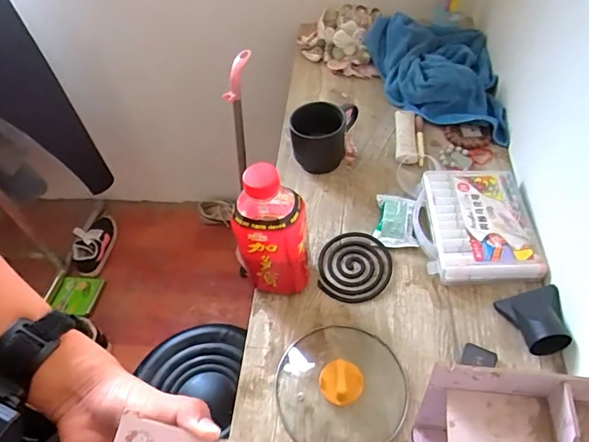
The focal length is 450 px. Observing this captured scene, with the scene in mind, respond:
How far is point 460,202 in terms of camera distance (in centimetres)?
66.0

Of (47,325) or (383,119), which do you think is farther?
(383,119)

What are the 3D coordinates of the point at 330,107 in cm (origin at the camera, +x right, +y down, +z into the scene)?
(5.9, -18.9, 75.7)

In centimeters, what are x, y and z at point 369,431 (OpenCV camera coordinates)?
(8.8, 24.6, 52.9)

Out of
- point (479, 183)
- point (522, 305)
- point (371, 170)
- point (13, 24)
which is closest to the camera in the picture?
point (522, 305)

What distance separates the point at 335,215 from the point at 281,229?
222 millimetres

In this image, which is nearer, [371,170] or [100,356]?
[100,356]

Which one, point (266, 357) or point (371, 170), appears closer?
point (266, 357)

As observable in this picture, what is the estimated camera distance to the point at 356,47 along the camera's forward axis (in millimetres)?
904

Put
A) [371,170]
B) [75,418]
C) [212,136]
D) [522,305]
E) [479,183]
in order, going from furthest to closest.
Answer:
1. [212,136]
2. [371,170]
3. [479,183]
4. [522,305]
5. [75,418]

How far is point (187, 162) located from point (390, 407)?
121.1cm

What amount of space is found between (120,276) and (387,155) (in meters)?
1.21

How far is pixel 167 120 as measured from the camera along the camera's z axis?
4.838ft

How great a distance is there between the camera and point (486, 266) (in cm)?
60.3

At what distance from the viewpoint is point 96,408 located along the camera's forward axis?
323 millimetres

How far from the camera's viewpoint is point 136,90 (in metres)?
1.40

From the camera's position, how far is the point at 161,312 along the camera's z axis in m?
1.50

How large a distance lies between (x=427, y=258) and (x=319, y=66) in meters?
0.53

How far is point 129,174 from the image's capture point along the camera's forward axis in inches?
65.53

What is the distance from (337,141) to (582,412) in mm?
493

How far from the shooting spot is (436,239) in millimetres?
645

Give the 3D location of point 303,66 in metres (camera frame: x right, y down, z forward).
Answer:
(0.019, -0.347, 1.018)

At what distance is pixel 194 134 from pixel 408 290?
1065 mm
